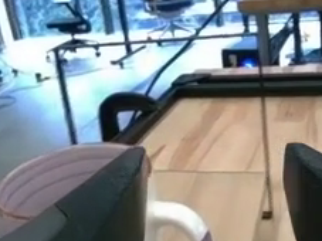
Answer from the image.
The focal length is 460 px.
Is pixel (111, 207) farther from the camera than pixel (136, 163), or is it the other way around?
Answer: pixel (136, 163)
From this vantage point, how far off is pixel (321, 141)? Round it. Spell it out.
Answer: forty-seven centimetres
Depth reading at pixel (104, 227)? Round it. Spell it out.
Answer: seven centimetres
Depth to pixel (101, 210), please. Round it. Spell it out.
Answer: seven centimetres
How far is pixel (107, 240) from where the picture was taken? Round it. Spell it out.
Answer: seven centimetres
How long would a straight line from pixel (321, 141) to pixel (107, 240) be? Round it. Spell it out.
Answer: forty-four centimetres
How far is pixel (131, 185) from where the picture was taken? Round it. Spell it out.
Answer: eight centimetres
